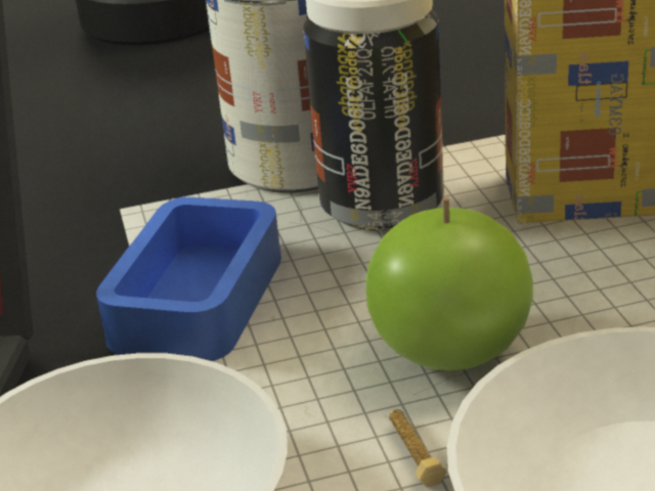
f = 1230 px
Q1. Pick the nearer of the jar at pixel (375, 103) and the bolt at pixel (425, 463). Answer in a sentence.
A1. The bolt is the nearer one.

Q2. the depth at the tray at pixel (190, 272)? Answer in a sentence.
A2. Its depth is about 22.6 in.

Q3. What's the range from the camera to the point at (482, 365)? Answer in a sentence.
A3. I'd say 19.7 in.

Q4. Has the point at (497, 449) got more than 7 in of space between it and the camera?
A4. Yep.

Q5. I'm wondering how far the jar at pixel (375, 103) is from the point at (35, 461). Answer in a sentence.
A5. The distance is about 8.6 in.

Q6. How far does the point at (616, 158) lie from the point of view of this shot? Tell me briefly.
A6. Around 22.6 in.

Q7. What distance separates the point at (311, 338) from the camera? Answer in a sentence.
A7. The depth is 20.7 in.

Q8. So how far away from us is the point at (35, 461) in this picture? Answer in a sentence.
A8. The camera is 18.0 in from the point at (35, 461).

